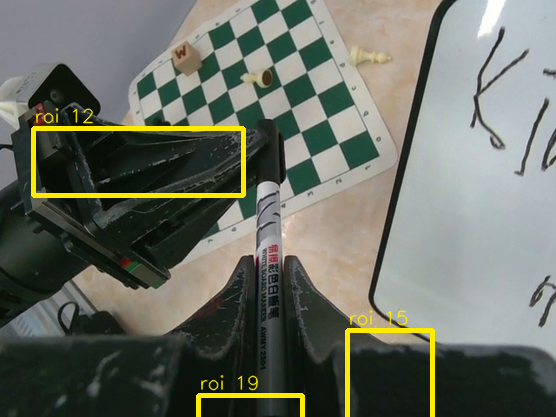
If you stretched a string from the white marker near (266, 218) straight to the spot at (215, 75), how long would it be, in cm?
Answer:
45.1 centimetres.
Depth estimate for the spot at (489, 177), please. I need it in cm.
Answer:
23.9 centimetres.
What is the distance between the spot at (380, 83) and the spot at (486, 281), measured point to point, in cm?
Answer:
26.4 centimetres.
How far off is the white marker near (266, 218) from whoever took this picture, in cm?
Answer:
14.9 centimetres.
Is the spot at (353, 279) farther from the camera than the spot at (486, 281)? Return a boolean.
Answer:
True
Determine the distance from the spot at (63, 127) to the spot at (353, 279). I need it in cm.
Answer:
31.8 centimetres.
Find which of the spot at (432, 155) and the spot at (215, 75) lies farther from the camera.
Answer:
The spot at (215, 75).
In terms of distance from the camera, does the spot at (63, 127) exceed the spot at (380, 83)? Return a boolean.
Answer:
False
